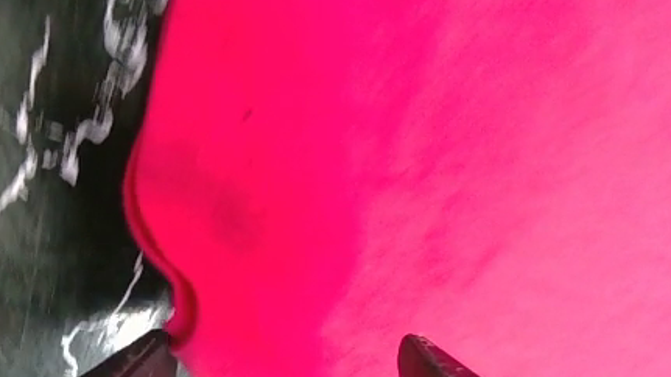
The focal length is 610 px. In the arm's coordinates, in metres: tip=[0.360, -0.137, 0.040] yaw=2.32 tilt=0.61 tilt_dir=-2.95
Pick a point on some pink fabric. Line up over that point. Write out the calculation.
Pink fabric: at (484, 125)
Going straight down, the gripper lands at: (255, 310)
Offset right in the image ~ 0.069 m
Offset up in the image ~ 0.051 m
Image right, in the arm's axes = (cos(yaw), sin(yaw)) = (cos(2.32), sin(2.32)) = (-0.681, 0.732)
Image up, in the arm's axes = (-sin(yaw), cos(yaw)) = (-0.732, -0.681)
Move = offset right * image right + offset up * image up = 0.069 * (-0.681, 0.732) + 0.051 * (-0.732, -0.681) = (-0.084, 0.016) m
Goal = tip + move = (0.360, -0.137) + (-0.084, 0.016) = (0.276, -0.121) m
Length of the move = sqrt((-0.084)**2 + 0.016**2) = 0.086 m
Lined up to begin with (within 0.02 m)? 0.086 >= 0.02, so no
